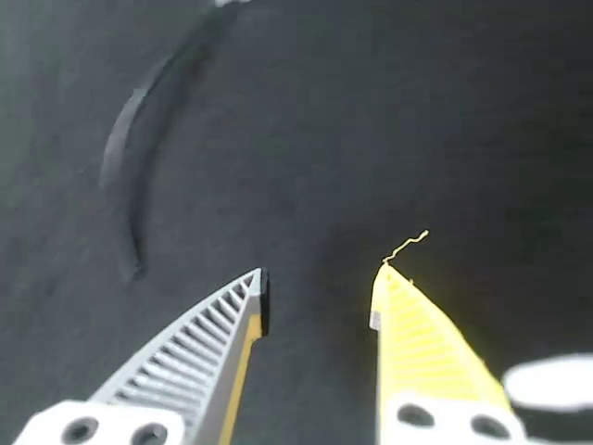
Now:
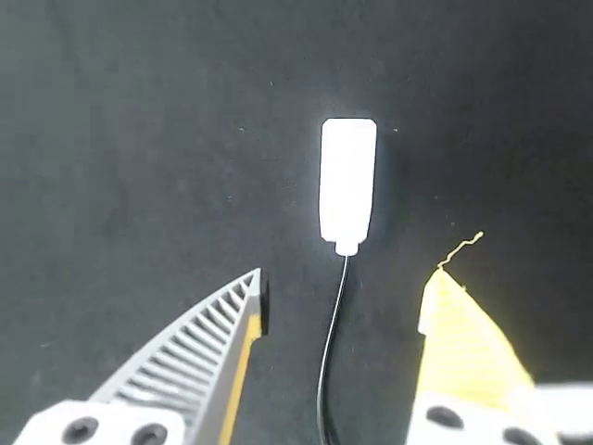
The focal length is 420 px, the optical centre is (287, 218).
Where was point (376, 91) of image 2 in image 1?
out of view
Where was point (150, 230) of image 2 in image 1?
[81, 159]
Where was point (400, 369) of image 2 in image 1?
[350, 267]
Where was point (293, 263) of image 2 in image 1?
[222, 165]
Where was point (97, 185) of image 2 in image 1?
[39, 127]
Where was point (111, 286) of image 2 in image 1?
[40, 223]
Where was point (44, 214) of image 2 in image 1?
out of view
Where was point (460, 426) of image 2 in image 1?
on the gripper
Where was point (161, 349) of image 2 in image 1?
on the gripper
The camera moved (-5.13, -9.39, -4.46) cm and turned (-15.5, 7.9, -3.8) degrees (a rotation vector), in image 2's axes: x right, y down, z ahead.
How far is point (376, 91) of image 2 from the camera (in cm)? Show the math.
In image 1: out of view, so can't triangulate
Estimated depth ≈ 20.0 cm
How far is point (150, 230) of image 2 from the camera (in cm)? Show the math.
In image 1: (81, 159)
Lens distortion: small
Corrected for the turn = (81, 159) rotated by (15.5, -7.9, 3.8) degrees = (-11, 5)
Disparity in y = 5 - 230 = -225 px
Pixels from centre = 5 - 218 = -213 px
Depth = (focal length * move down - pixels from centre * move ahead) / disparity = (420 * (-9.39) - (-213) * (-4.46)) / (-225) = (-3943.8 - 949.98) / (-225) = -4893.78 / (-225) = 21.8 cm
